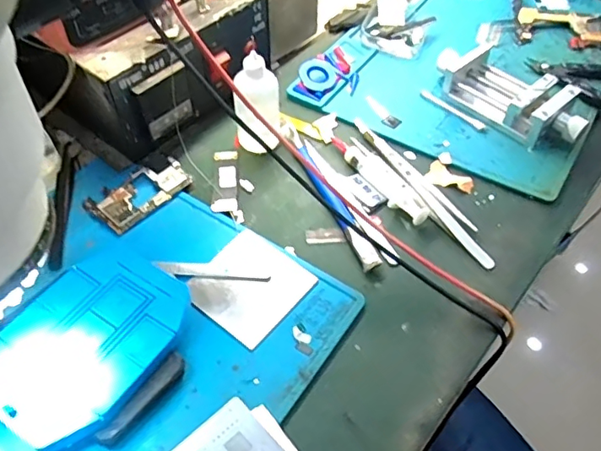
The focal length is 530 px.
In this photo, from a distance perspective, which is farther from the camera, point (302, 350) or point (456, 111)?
point (456, 111)

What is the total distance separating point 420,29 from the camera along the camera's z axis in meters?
0.54

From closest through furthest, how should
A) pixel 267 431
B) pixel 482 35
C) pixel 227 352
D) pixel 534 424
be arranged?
pixel 267 431
pixel 227 352
pixel 482 35
pixel 534 424

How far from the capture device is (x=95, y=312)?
0.32 m

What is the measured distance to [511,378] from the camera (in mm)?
1269

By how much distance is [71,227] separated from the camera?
0.39 metres

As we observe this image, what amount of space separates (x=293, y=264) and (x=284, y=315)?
0.04m

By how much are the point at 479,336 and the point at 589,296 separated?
107.0 cm

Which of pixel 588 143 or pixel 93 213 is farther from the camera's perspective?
pixel 588 143

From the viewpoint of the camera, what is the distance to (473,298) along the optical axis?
345 mm

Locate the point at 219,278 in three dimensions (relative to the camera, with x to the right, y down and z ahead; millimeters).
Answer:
(-55, 36, 359)

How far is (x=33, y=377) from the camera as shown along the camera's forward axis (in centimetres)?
29.4

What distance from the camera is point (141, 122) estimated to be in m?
0.40

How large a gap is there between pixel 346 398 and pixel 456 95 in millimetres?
294

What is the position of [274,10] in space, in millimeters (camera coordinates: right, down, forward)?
(-24, -201, 495)

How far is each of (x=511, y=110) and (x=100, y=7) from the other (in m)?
0.32

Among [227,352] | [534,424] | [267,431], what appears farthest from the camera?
[534,424]

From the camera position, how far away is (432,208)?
0.39 metres

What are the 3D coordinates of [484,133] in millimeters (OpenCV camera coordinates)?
(157, -79, 452)

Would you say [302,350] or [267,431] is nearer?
[267,431]

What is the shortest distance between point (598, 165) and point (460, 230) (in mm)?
156

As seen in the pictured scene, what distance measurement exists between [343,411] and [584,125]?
0.30m

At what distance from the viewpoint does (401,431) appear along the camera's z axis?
0.983 ft
